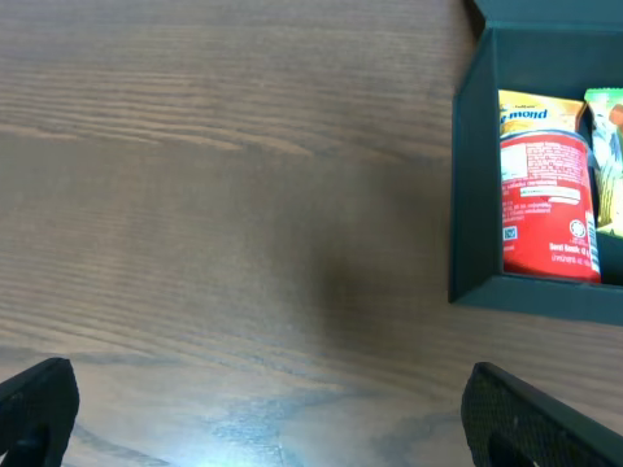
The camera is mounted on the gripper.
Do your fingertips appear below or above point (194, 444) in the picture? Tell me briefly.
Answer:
In the picture, the fingertips are above point (194, 444).
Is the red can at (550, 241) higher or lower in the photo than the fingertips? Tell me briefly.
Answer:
In the photo, the red can at (550, 241) appears higher than the fingertips.
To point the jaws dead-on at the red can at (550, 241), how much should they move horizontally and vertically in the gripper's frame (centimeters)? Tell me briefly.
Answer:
It's 16.4 cm right and 3.8 cm down.
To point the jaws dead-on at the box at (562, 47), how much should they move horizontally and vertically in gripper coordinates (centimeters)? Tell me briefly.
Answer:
Shift 20.9 cm right and 6.1 cm up.
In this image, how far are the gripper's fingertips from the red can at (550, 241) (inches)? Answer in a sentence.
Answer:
The straight-line distance between the gripper tips and the red can at (550, 241) is 8.7 in.
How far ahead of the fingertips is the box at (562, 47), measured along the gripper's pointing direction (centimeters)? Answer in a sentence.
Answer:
The gripper's remaining advance to be level with the box at (562, 47) is 25.2 cm.
